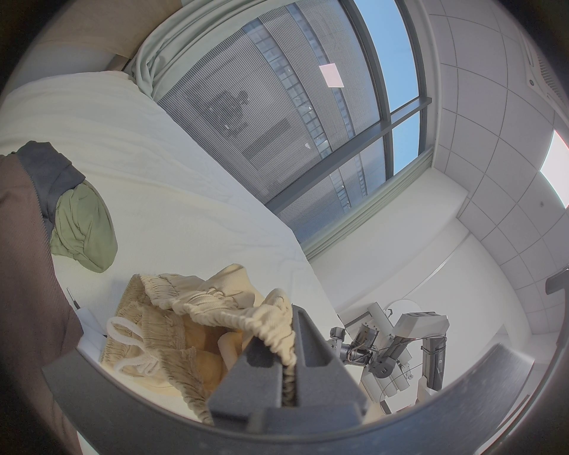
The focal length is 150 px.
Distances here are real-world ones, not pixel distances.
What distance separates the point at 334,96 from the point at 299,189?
2.972 feet

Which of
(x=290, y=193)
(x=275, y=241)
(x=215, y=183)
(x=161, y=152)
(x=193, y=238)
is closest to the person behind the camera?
(x=193, y=238)

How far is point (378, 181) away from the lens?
1.865 meters

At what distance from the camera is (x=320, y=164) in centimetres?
144.6

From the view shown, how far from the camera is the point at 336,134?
4.254ft

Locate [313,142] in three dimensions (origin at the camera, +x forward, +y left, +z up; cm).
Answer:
(128.8, -26.7, 78.6)

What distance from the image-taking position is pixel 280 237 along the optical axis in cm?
111.6

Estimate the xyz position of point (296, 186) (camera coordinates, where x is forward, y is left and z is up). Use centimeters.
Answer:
(147.6, -12.0, 41.1)

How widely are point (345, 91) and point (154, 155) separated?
4.869 ft

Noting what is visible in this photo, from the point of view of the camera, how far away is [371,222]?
2084 millimetres

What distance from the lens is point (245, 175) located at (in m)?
1.278

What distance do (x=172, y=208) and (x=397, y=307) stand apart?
276.2 centimetres

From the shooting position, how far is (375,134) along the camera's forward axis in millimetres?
1284

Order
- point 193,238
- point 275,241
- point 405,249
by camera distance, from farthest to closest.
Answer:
point 405,249, point 275,241, point 193,238

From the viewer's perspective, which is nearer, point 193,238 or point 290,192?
point 193,238

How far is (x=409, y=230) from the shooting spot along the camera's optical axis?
72.75 inches

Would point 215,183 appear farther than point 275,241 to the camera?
No

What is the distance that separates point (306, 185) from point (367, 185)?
0.975 meters

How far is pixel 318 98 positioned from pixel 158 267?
1.455 meters

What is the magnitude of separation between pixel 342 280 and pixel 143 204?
7.380 feet

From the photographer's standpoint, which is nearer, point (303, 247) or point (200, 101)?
point (200, 101)

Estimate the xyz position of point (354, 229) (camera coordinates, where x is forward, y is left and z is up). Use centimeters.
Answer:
(209.8, -100.0, -1.3)

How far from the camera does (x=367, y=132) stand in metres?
1.335
